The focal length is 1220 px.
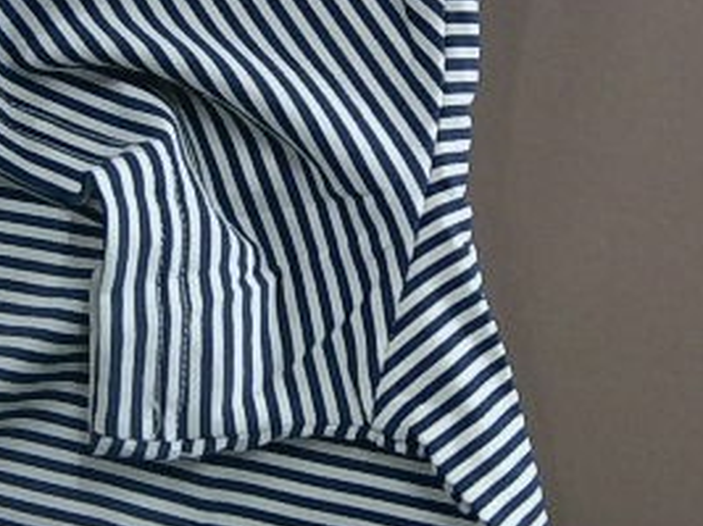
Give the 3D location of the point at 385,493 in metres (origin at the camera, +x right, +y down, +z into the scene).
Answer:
(0.009, 0.061, 0.328)

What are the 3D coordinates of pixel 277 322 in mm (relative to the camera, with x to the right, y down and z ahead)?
(-20, 16, 327)

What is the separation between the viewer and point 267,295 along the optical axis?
32.6 centimetres

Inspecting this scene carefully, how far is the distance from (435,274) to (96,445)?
0.099m

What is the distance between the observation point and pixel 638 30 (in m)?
0.332

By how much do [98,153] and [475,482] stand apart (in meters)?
0.133

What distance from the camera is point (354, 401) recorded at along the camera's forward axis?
32.5 centimetres

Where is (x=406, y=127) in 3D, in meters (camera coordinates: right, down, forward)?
(0.015, -0.036, 0.321)

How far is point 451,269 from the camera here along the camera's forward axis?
32.1 centimetres

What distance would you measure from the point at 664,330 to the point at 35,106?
0.183m

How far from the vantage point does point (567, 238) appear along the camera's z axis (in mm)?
333

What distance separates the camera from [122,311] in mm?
305

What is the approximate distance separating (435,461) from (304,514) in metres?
0.039

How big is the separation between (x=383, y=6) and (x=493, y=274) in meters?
0.079

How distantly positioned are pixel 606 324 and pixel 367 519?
0.083 metres

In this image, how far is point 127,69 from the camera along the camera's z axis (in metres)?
0.332

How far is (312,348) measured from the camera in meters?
0.326

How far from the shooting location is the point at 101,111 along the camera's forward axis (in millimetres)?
330
